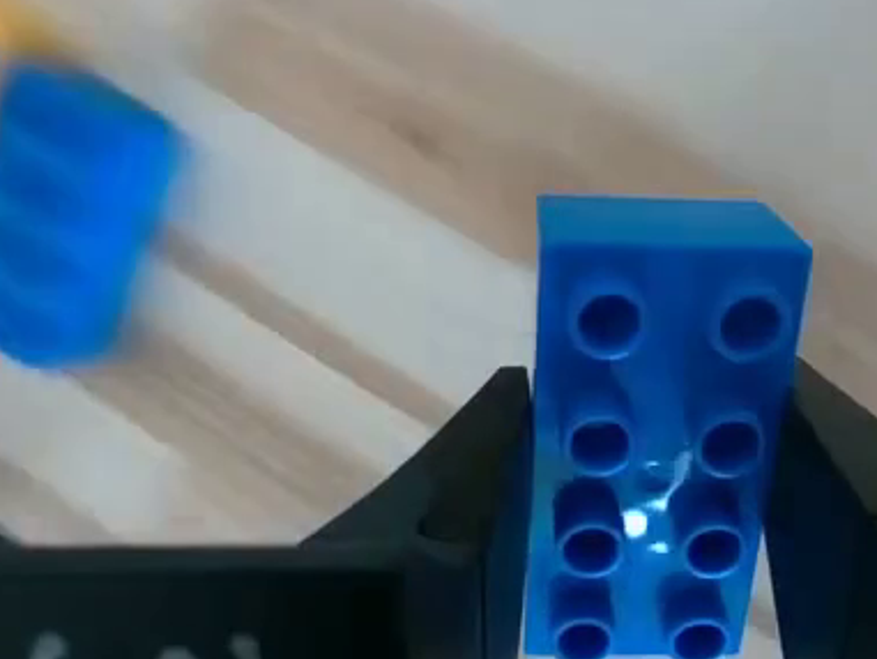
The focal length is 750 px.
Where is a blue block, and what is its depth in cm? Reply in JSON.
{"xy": [79, 148], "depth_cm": 15.9}
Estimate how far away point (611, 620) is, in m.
0.099
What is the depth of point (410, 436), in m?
0.174
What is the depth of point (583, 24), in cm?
14.9
